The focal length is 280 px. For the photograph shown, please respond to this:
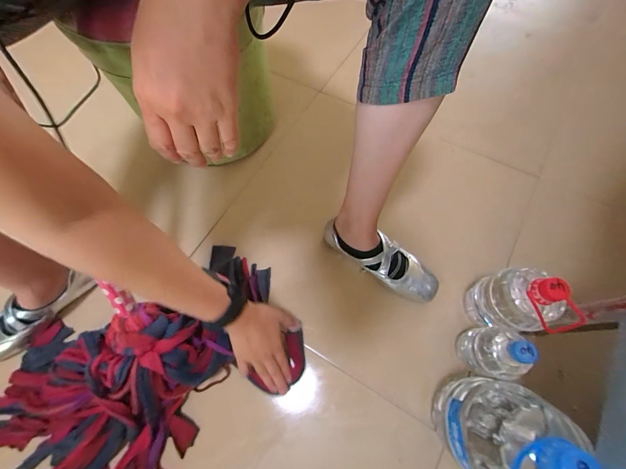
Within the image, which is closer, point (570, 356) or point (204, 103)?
point (204, 103)

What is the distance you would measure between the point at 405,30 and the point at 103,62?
0.463 metres

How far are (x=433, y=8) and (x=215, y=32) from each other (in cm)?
20.1

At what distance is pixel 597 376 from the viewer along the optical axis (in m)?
0.438

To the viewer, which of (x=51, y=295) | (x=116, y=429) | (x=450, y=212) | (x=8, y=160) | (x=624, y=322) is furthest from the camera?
(x=450, y=212)

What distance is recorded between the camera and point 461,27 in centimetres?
26.5

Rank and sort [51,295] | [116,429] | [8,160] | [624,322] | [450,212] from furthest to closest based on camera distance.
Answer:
[450,212] > [51,295] > [116,429] > [624,322] > [8,160]

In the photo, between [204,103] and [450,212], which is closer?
[204,103]

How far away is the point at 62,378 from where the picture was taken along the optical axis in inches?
18.09

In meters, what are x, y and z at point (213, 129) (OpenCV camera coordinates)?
(-0.088, -0.092, 0.245)

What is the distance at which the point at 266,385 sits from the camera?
0.504 metres

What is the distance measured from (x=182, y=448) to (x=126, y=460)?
84 millimetres

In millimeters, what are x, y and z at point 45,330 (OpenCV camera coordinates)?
(-539, 193, 564)

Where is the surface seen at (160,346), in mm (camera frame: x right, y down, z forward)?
(-257, 190, 472)

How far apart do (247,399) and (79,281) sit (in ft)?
1.374

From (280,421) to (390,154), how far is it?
50.0 centimetres

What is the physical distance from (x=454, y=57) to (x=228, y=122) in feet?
0.792

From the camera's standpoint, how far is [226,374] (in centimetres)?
52.4

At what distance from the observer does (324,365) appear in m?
0.535

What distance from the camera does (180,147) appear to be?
9.97 inches

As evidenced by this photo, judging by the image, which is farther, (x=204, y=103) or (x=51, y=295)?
(x=51, y=295)

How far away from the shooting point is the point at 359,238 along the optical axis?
52.7cm

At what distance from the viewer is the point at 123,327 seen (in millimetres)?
457
